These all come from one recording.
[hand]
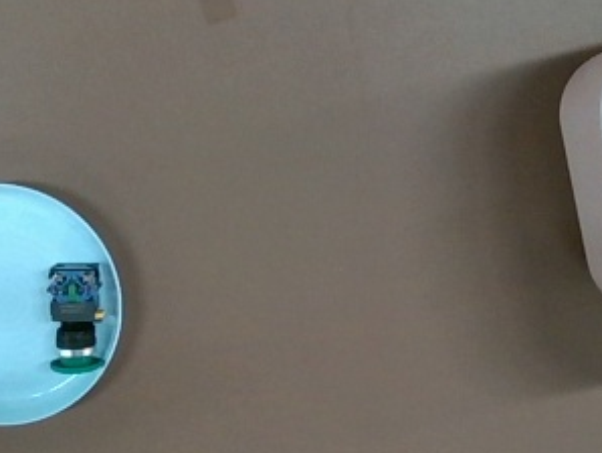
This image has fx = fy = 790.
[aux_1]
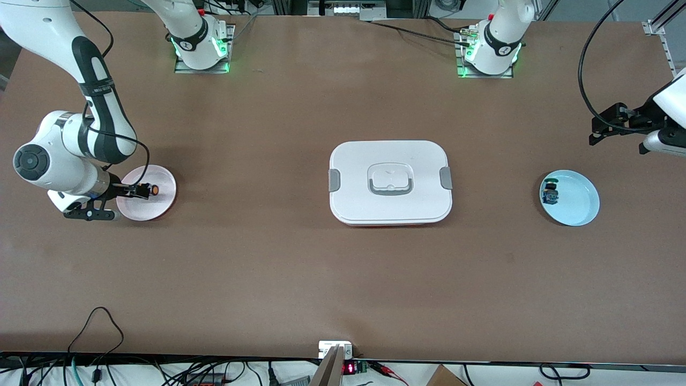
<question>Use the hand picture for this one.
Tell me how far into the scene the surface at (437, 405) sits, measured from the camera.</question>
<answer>624 millimetres</answer>
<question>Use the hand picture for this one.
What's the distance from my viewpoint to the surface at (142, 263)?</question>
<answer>588 millimetres</answer>
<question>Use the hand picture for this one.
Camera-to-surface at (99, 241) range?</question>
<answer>564 millimetres</answer>
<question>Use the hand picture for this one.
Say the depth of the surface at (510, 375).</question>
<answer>625 millimetres</answer>
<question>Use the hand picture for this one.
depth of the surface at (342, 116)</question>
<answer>583 millimetres</answer>
